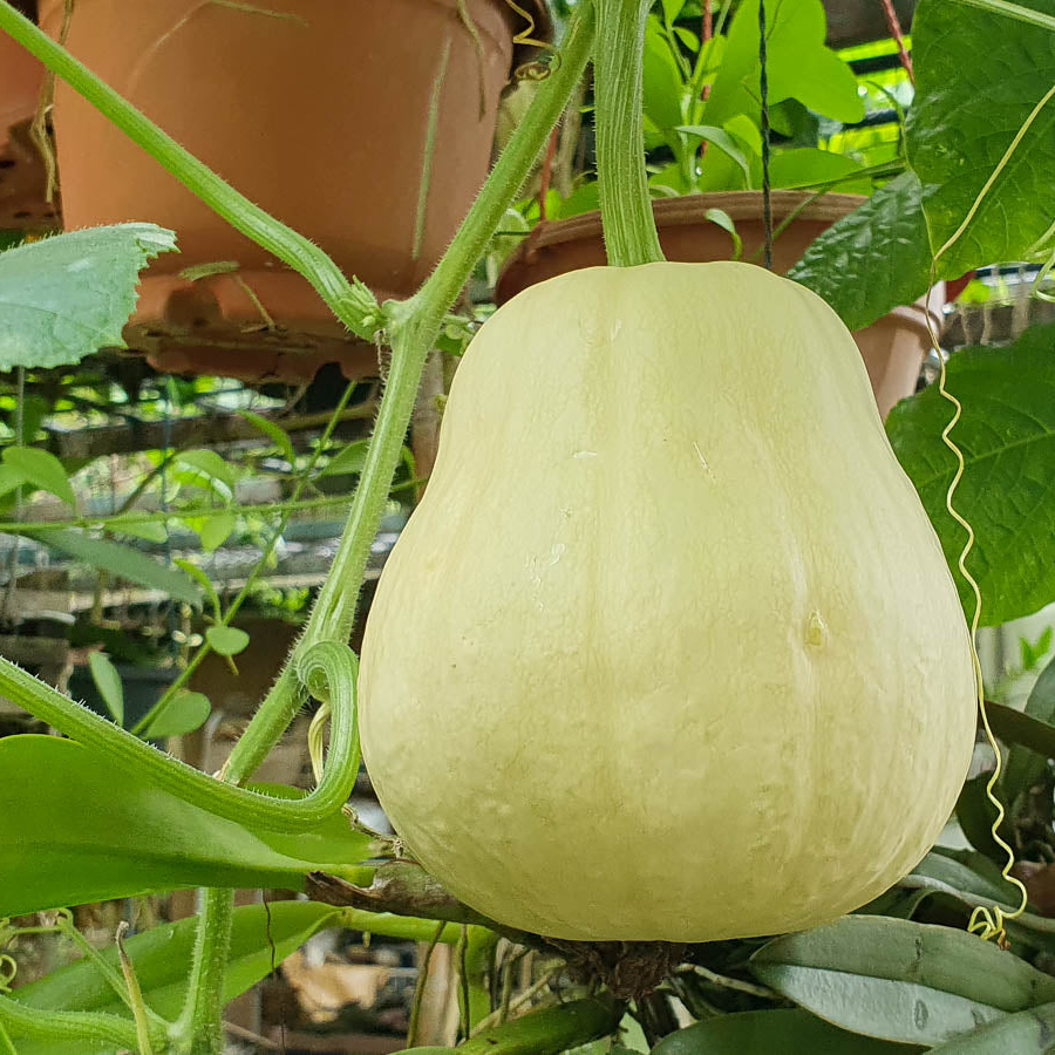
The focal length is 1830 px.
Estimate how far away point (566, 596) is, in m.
0.432
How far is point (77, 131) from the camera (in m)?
0.690
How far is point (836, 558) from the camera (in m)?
0.439
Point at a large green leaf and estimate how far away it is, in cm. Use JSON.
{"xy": [115, 837], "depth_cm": 48.2}
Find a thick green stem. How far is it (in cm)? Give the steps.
Position in the image: (402, 392)
Opposite edges: (244, 780), (576, 14)
Span in pixels = sqrt((576 - 244)^2 + (780 - 14)^2) = 835 px
Actual span: about 24.9 cm
Depth = focal length * actual span / span in pixels = 1830 * 24.9 / 835 = 54.6 cm
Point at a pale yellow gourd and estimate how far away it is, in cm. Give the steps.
Position in the image: (665, 624)
Opposite edges: (659, 263), (671, 938)
Span in pixels = sqrt((671 - 659)^2 + (938 - 263)^2) = 675 px
Actual span: about 16.3 cm
Depth = focal length * actual span / span in pixels = 1830 * 16.3 / 675 = 44.2 cm
